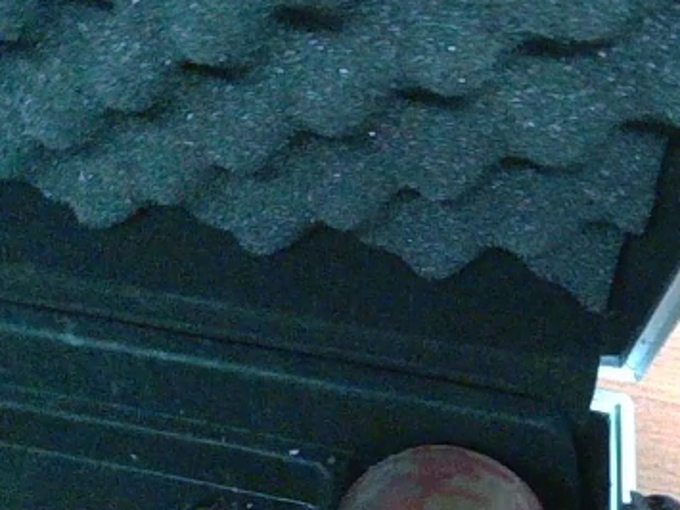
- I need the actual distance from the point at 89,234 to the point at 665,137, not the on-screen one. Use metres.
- 0.112 metres
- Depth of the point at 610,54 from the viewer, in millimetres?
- 99 millimetres
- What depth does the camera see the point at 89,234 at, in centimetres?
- 15.9 centimetres
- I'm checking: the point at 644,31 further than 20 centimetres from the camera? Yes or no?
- No
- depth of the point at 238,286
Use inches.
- 5.9 inches
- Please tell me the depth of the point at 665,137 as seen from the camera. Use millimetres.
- 110 millimetres
